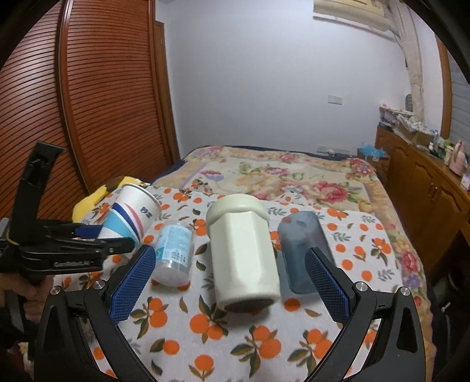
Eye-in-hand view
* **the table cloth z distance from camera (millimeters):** 146
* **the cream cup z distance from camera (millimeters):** 177
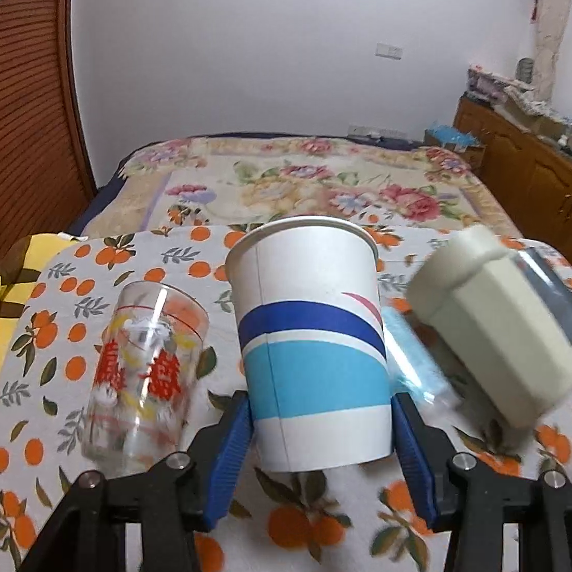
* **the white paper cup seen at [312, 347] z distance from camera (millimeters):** 99
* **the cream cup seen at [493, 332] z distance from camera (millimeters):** 182
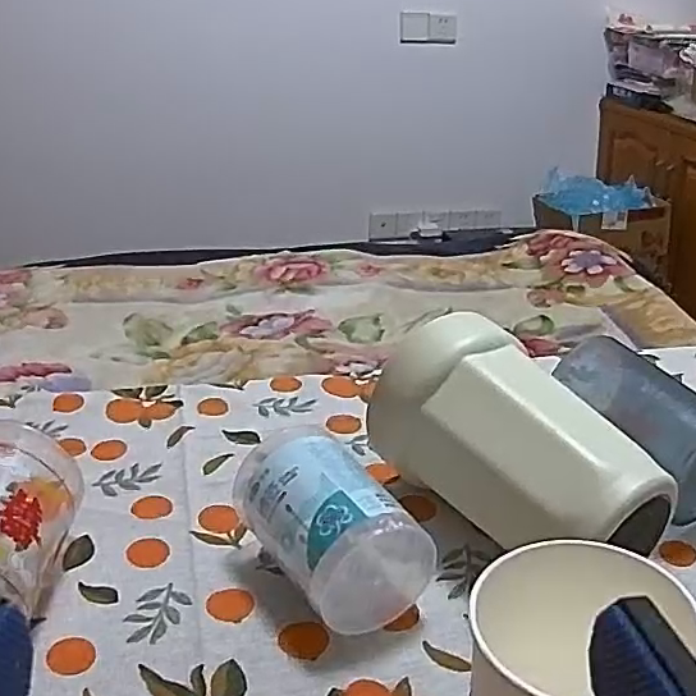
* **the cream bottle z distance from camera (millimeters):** 322
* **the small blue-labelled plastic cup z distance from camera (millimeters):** 299
